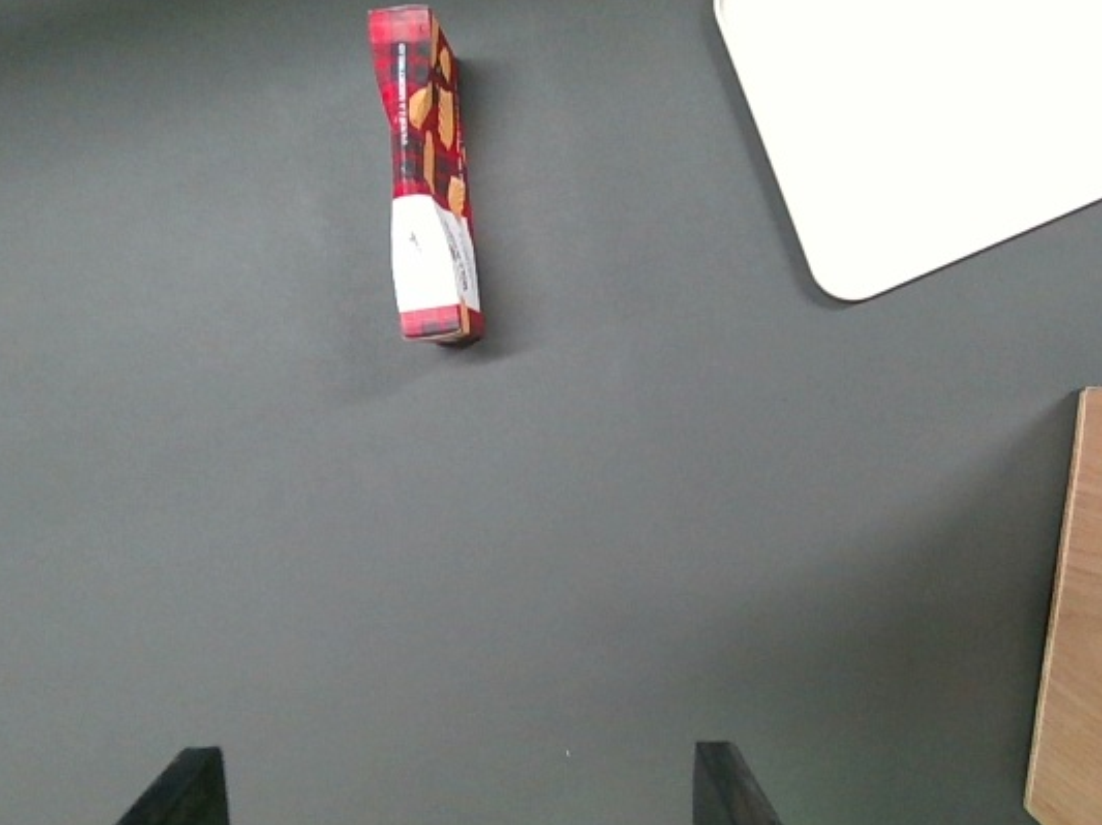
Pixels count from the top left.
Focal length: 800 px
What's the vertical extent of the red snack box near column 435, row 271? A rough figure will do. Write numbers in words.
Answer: Nine centimetres.
